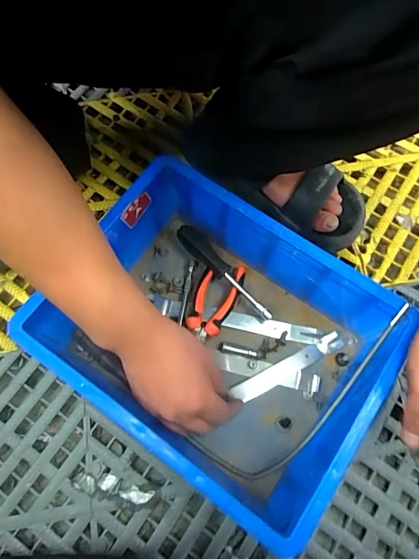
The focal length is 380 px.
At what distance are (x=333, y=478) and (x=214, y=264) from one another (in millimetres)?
267

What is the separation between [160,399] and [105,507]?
0.191 m

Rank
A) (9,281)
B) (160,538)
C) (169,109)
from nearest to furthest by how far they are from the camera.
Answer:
1. (160,538)
2. (9,281)
3. (169,109)

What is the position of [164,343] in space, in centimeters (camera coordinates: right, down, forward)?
(-4.1, 5.8, 35.1)

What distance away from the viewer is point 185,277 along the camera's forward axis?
0.516 metres

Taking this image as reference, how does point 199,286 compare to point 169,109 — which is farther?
point 169,109

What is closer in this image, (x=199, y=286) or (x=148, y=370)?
(x=148, y=370)

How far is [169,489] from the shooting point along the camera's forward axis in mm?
450

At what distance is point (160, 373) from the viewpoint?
1.146ft

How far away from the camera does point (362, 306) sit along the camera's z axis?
41.9 cm

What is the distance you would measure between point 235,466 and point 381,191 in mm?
444

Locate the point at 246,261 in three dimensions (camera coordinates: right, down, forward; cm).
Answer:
(5.0, -2.4, 51.7)

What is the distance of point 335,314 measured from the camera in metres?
0.485

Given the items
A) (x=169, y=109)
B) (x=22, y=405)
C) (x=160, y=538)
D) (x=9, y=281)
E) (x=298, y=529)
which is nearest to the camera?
(x=298, y=529)

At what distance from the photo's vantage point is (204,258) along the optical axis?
0.493m

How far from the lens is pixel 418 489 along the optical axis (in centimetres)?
45.1

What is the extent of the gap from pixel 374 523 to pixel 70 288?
0.430 metres

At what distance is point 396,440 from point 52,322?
1.426 ft

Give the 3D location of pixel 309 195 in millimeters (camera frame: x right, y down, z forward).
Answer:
(132, -110, 502)

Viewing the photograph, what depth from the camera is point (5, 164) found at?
282 mm

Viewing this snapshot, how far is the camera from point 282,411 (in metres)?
0.470

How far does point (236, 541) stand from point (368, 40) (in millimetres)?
486

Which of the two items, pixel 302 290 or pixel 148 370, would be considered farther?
pixel 302 290
